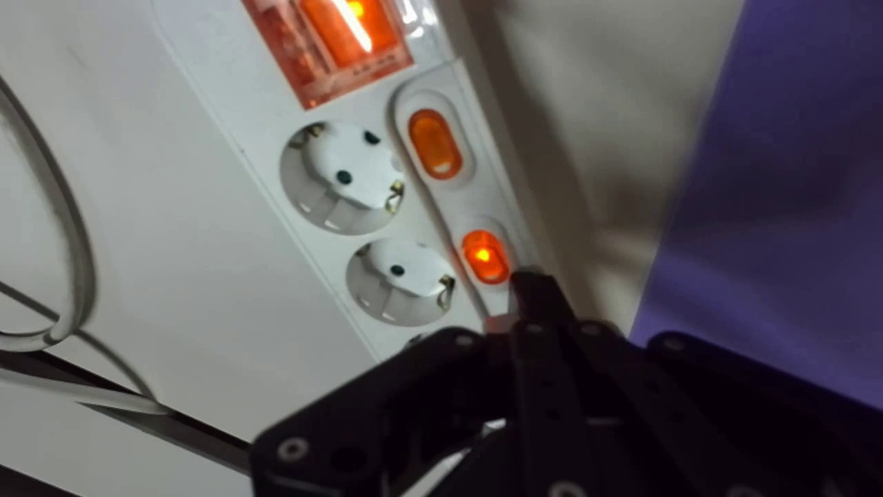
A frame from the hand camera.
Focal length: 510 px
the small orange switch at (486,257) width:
0.013 meters
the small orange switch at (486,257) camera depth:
0.169 meters
